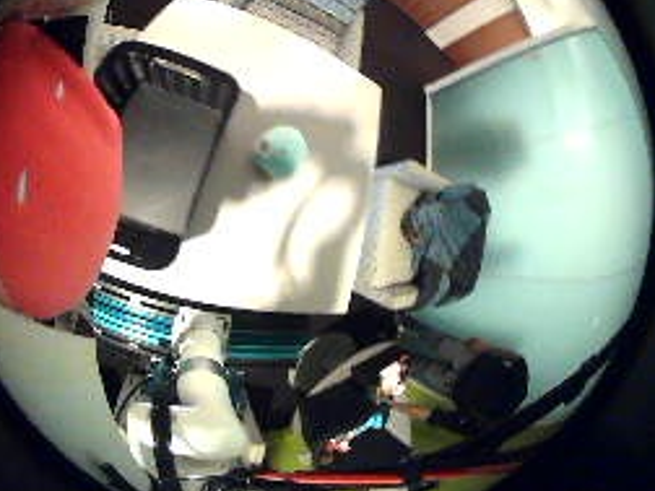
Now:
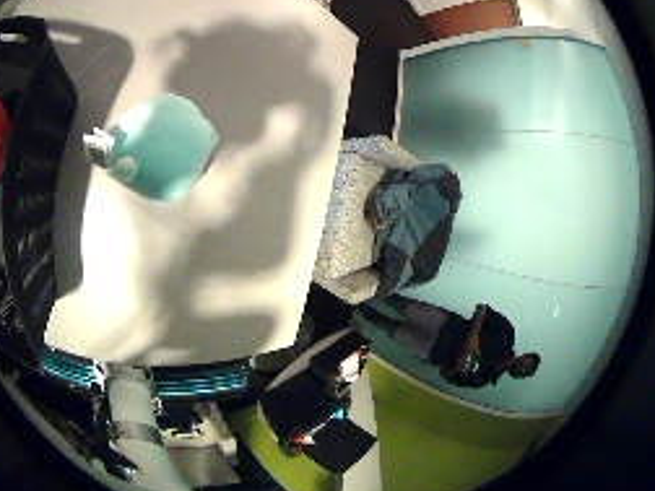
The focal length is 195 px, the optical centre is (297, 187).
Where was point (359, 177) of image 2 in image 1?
[395, 199]
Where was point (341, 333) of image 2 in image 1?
[382, 346]
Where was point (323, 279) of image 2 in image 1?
[365, 289]
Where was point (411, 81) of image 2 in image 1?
[438, 114]
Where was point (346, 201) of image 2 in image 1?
[384, 220]
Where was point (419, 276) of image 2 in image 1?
[456, 287]
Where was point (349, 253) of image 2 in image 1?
[389, 265]
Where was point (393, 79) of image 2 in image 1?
[422, 116]
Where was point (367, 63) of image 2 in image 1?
[395, 102]
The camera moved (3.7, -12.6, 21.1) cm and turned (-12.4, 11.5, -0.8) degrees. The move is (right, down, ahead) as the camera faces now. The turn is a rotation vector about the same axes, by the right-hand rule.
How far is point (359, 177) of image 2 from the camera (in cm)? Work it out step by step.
Match in image 1: (395, 199)
Lens distortion: small
Corrected for the turn = (395, 199) rotated by (12.4, -11.5, 0.8) degrees = (351, 158)
Disparity in y = 158 - 177 = -19 px
Pixels from centre = 158 - 187 = -29 px
Depth = (focal length × move down - pixels from centre × move ahead) / disparity = (195 × (-12.6) - (-29) × 21.1) / (-19) = (-2457 - (-611.9)) / (-19) = -1845.1 / (-19) = 97.1 cm
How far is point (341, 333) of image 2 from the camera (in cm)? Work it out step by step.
Match in image 1: (382, 346)
Lens distortion: too large to triangulate
Depth ≈ 98.5 cm
